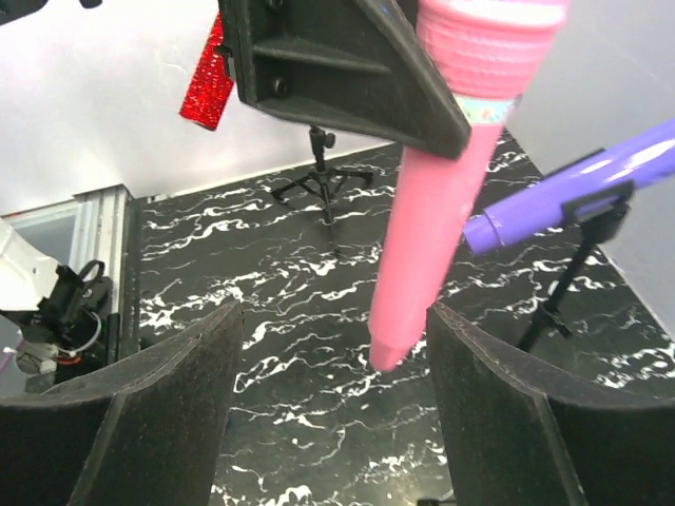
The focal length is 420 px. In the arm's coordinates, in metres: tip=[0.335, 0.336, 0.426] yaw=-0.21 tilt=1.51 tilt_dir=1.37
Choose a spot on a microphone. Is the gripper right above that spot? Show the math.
Microphone: at (638, 162)
Going straight down, the gripper lands at: (362, 487)
Gap right in the picture ≈ 0.187 m
Gap up in the picture ≈ 0.129 m
Picture right, in the arm's axes = (cos(yaw), sin(yaw)) = (cos(-0.21), sin(-0.21)) = (0.978, -0.208)
Picture up, in the arm's axes = (-sin(yaw), cos(yaw)) = (0.208, 0.978)
Move = gap right × picture right + gap up × picture up = 0.187 × (0.978, -0.208) + 0.129 × (0.208, 0.978) = (0.210, 0.087) m
Target = tip + move = (0.335, 0.336) + (0.210, 0.087) = (0.545, 0.423) m
Length of the move = √(0.210² + 0.087²) = 0.227 m
Lined up (within 0.02 m)? 0.227 ≥ 0.02, so no
